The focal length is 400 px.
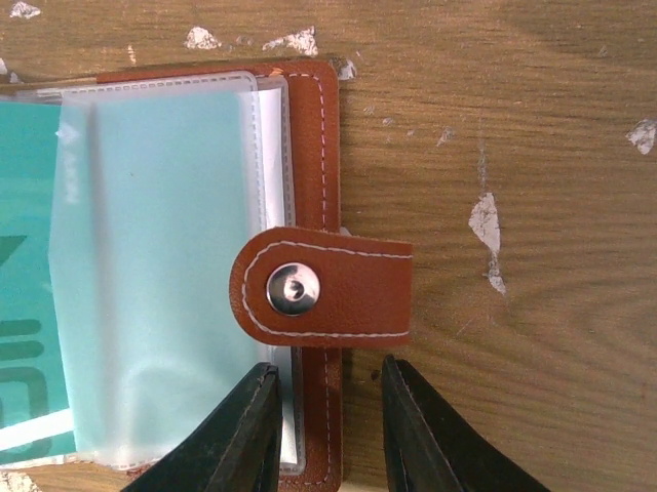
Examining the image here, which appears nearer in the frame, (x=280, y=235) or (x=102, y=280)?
(x=280, y=235)

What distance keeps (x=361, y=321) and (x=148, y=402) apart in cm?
6.2

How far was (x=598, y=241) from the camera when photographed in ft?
0.287

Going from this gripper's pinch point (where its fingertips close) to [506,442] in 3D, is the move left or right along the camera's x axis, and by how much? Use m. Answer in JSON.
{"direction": "right", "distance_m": 0.041}

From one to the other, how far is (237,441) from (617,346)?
8.3cm

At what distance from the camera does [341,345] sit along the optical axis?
74mm

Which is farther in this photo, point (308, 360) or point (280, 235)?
point (308, 360)

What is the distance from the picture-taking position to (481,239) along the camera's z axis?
3.58 inches

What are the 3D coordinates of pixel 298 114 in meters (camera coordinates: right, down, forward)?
(-0.007, -0.029, 0.088)

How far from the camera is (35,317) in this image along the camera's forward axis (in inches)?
3.77

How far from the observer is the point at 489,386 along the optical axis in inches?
3.68

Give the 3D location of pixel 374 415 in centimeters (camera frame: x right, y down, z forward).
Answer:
(1.1, 4.1, 9.8)

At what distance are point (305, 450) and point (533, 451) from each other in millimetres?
54

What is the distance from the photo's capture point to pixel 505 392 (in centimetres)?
9.3

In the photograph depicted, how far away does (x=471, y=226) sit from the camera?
0.091m

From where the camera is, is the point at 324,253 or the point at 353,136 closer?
the point at 324,253

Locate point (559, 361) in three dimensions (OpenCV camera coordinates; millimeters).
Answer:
(52, 26, 91)

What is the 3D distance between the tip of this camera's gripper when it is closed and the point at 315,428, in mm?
11

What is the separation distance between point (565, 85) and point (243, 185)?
73 millimetres

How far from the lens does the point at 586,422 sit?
9.1 cm

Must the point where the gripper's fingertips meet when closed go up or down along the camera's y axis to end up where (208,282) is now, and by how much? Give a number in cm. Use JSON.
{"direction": "up", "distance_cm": 2.5}

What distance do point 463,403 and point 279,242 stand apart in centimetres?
6.0

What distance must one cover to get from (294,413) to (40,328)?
0.213 feet

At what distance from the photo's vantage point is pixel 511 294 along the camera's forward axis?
0.091m

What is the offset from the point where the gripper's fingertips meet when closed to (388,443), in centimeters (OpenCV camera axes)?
(1.2, 1.1, -0.7)
